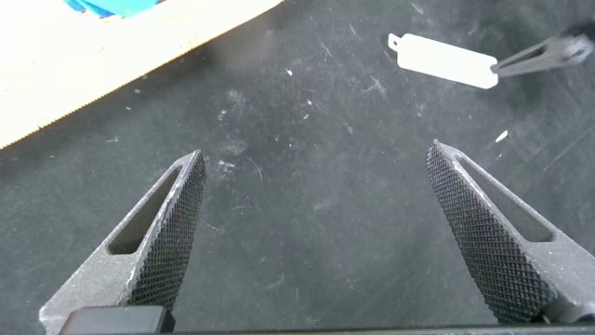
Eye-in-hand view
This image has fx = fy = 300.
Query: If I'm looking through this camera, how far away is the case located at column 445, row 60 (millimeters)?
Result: 348 millimeters
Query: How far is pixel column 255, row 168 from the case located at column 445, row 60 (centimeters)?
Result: 25.6 centimeters
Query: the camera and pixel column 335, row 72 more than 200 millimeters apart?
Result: yes
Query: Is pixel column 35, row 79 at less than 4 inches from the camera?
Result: no
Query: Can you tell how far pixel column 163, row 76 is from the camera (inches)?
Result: 11.0 inches
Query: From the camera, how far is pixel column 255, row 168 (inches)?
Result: 11.0 inches
